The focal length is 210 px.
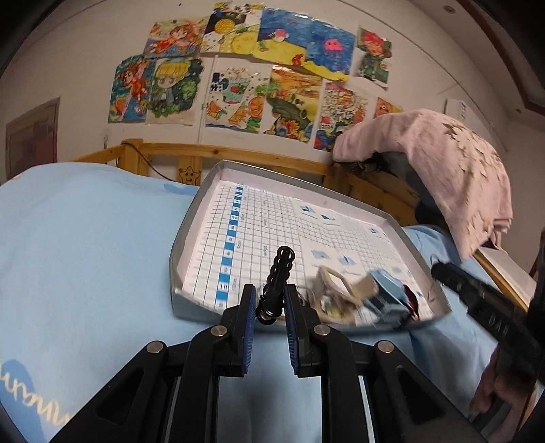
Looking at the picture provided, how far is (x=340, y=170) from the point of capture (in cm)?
96.0

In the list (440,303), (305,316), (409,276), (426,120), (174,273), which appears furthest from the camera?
(426,120)

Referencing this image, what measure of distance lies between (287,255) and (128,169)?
1.004 metres

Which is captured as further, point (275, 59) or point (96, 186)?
point (275, 59)

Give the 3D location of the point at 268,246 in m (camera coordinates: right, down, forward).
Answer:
(-0.001, 0.010, 0.234)

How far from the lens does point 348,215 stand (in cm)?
37.8

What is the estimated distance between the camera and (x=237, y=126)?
2.893 ft

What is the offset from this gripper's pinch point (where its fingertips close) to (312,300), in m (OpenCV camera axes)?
(0.039, 0.021, 0.050)

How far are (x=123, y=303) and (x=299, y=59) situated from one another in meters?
1.122

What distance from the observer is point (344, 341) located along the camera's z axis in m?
0.068

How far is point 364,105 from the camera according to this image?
2.883 ft

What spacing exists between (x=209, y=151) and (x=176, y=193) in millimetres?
732

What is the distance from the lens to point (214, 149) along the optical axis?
879 mm

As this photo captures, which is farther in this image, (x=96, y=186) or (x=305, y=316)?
(x=96, y=186)

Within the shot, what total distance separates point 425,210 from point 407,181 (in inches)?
4.84

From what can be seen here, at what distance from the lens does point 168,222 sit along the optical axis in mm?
206

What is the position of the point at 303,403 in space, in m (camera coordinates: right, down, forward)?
(0.026, 0.129, 0.124)

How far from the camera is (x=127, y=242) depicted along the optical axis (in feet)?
0.546

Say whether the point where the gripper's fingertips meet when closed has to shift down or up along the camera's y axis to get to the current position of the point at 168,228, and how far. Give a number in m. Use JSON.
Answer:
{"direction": "up", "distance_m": 0.044}

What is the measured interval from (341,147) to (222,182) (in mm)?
744

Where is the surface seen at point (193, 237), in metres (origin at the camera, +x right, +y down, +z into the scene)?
(-0.075, 0.000, 0.200)

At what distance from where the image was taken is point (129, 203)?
19.2 cm

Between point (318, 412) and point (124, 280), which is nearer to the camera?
point (318, 412)

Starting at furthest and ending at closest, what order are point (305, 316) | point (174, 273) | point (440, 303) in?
point (440, 303), point (174, 273), point (305, 316)

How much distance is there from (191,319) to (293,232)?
0.549 ft

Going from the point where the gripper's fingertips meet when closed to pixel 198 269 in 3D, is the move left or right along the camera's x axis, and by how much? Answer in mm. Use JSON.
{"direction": "left", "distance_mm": 65}

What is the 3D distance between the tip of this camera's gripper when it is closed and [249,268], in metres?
0.076
